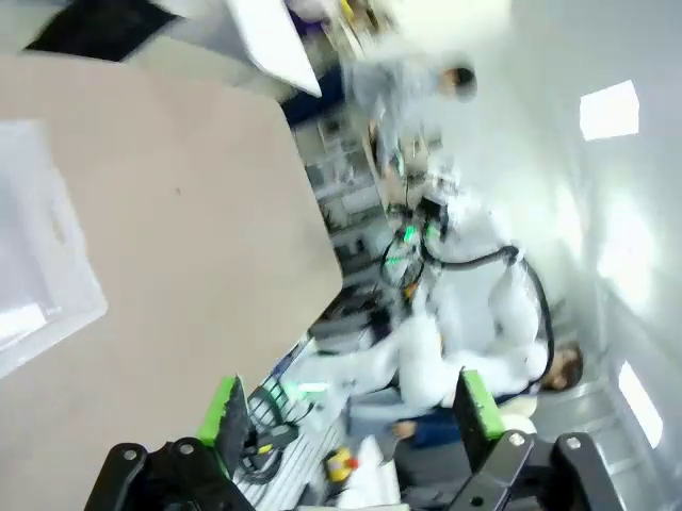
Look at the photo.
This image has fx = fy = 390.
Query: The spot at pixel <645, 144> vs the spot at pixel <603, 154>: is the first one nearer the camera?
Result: Yes.
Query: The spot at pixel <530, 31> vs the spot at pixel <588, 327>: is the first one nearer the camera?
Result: Yes.
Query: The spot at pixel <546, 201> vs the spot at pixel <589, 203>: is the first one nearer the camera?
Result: No.
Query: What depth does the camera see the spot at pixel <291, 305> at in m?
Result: Approx. 0.80 meters.
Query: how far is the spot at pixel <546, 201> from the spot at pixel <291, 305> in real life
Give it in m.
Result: Approx. 3.79 meters.
